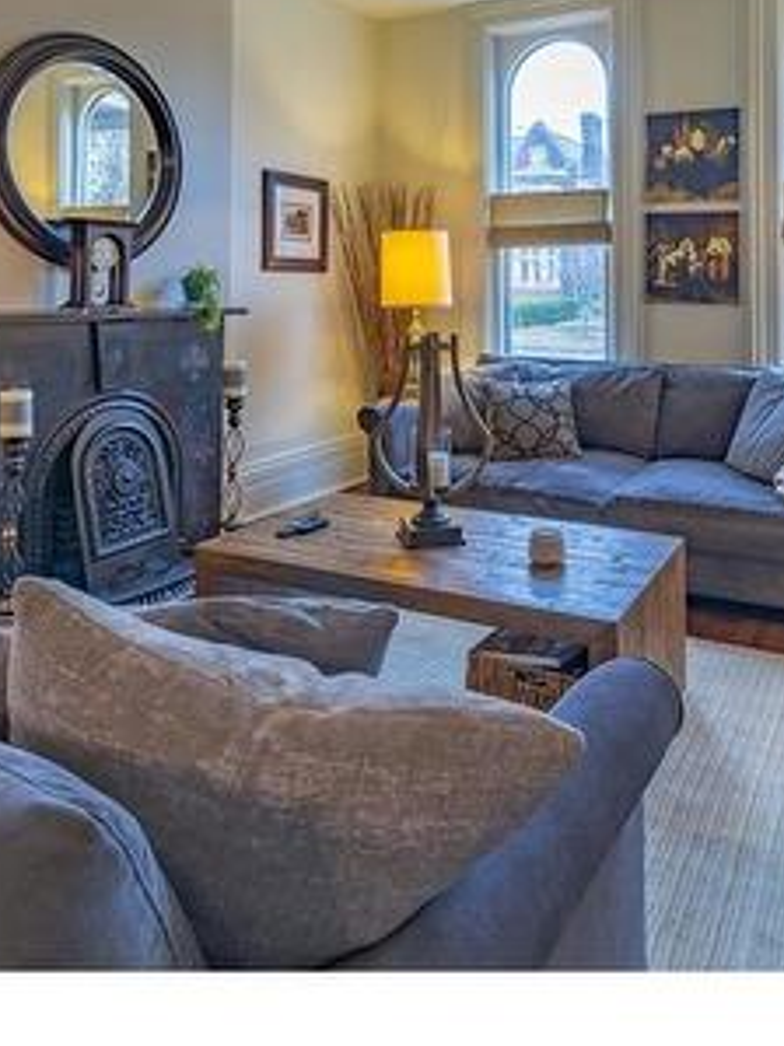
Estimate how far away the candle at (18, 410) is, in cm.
282.8
